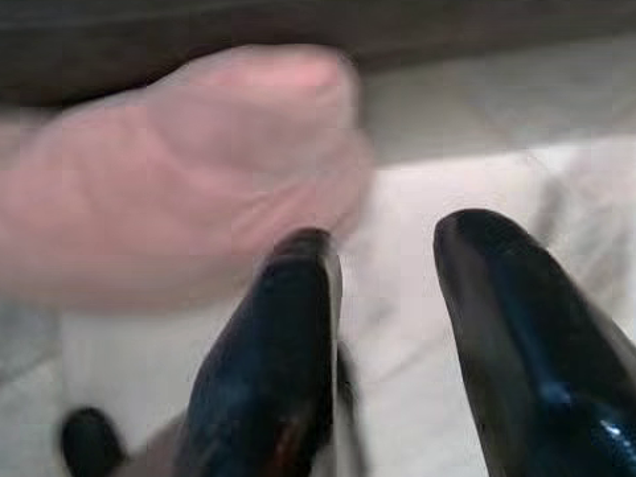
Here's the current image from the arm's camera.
Prompt: I need to know: is the spot at pixel (368, 259) over 36 inches from the camera?
(A) Yes
(B) No
Response: (B)

Prompt: What is the depth value of the spot at pixel (220, 230)?
(A) 7.8 inches
(B) 15.7 inches
(C) 3.9 inches
Response: (B)

Prompt: quick q: the spot at pixel (212, 81) under 30 inches from the cam?
(A) No
(B) Yes
Response: (B)

